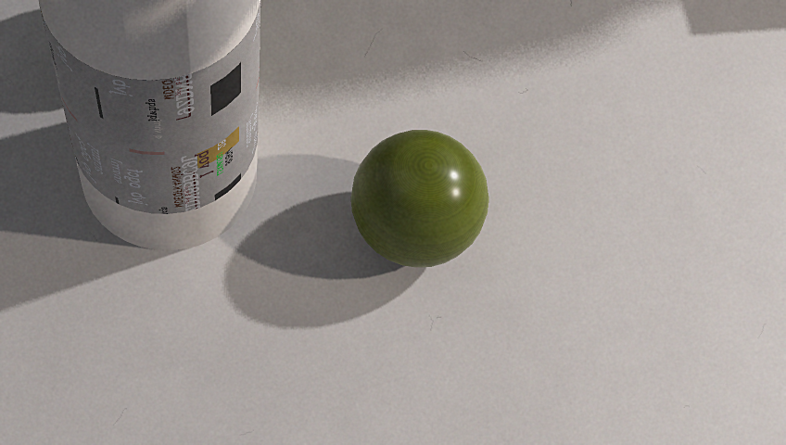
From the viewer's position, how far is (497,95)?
70.1 centimetres

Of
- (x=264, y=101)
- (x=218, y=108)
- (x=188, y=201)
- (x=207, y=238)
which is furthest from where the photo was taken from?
(x=264, y=101)

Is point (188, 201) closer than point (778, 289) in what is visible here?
Yes

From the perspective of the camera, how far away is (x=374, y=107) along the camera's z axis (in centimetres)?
69.0

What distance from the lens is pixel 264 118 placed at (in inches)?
26.76

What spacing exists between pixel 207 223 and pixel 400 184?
0.099 m

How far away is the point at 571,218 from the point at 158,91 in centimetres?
25.0

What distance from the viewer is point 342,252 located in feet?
2.133

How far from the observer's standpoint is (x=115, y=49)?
1.593ft

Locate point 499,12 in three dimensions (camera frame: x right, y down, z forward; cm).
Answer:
(5.9, -11.7, 72.6)

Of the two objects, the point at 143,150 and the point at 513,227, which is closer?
the point at 143,150

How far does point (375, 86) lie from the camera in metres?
0.696

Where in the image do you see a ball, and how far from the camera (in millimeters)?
(420, 198), 597 millimeters

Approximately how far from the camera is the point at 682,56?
28.56 inches

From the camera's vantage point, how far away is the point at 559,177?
2.239 feet

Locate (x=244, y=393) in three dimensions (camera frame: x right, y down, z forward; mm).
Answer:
(-70, 80, 612)

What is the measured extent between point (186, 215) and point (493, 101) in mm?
185

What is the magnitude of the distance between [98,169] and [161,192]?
0.030m
